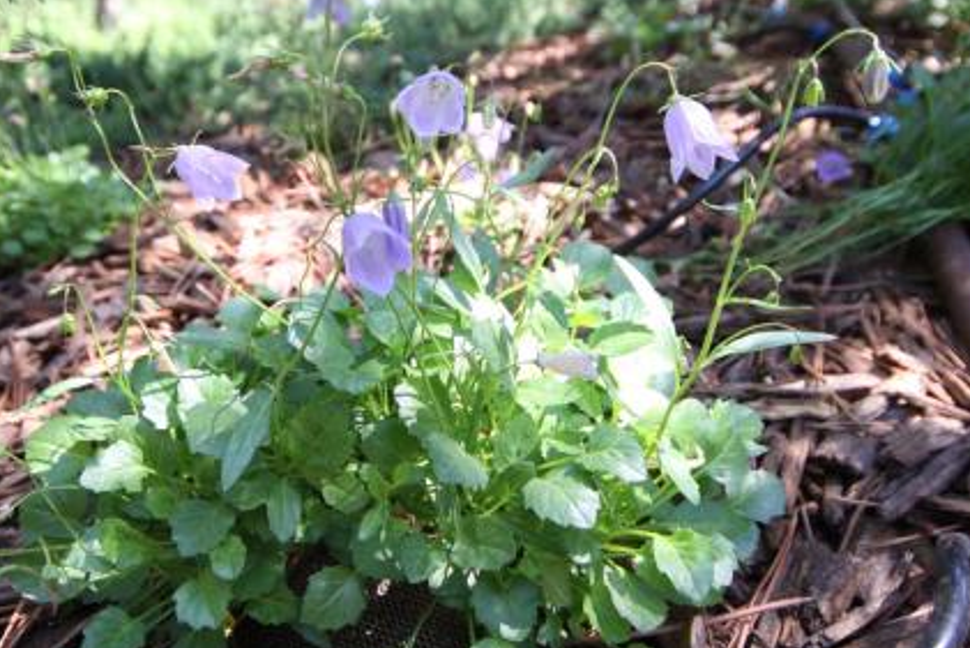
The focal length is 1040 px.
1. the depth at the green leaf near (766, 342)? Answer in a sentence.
The distance from the camera to the green leaf near (766, 342) is 366 millimetres.
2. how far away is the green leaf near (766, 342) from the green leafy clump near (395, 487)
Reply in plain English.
Straight-line distance, the green leafy clump near (395, 487) to the green leaf near (766, 342): 141 millimetres.
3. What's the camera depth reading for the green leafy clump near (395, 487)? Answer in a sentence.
The camera sees the green leafy clump near (395, 487) at a depth of 371 millimetres.
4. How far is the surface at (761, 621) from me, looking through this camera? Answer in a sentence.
In this image, the depth of the surface at (761, 621) is roughly 402 millimetres.
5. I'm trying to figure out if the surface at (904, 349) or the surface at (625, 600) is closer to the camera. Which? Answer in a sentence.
Depth-wise, of the surface at (904, 349) and the surface at (625, 600), the nearer is the surface at (625, 600).
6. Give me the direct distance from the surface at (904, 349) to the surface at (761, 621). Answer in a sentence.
The straight-line distance between the surface at (904, 349) and the surface at (761, 621) is 189 millimetres.
